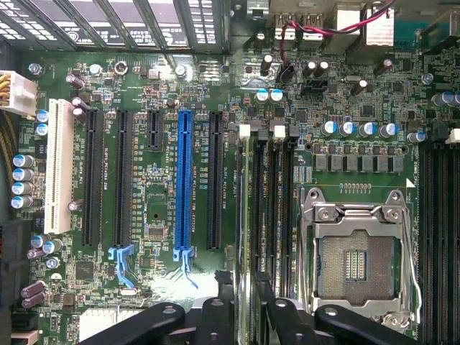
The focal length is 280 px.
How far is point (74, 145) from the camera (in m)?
0.194
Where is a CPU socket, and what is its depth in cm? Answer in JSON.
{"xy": [359, 251], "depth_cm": 19.2}
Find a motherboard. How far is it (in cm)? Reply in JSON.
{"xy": [158, 180], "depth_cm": 19.5}
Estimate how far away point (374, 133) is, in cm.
19.7
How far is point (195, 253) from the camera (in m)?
0.193
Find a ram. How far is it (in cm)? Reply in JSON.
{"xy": [245, 215], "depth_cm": 19.2}
